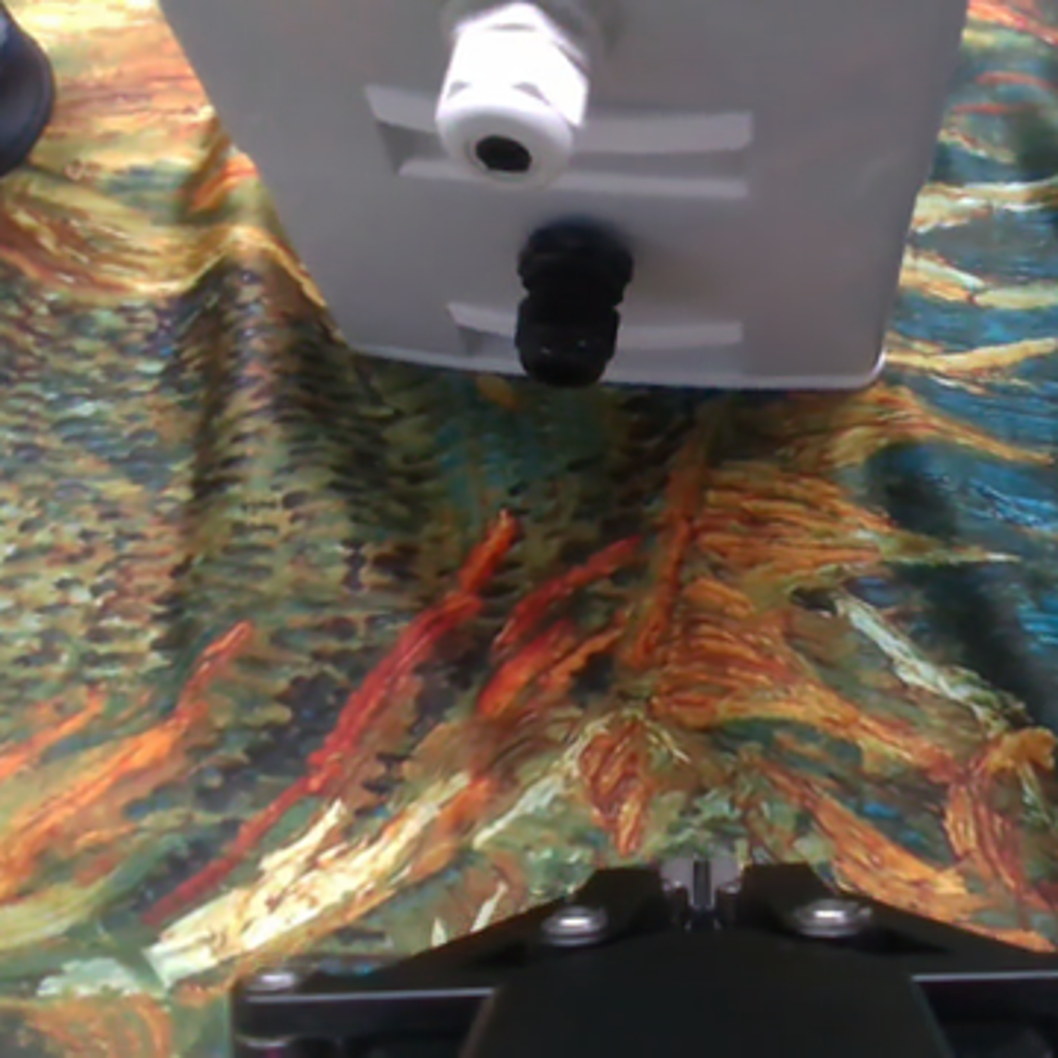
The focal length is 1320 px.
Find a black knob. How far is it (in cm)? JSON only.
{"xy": [571, 295], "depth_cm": 32.8}
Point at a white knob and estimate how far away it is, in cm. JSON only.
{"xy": [512, 86], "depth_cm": 24.3}
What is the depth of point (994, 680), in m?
0.370
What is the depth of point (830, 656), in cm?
37.4
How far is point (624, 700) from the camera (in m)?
0.368
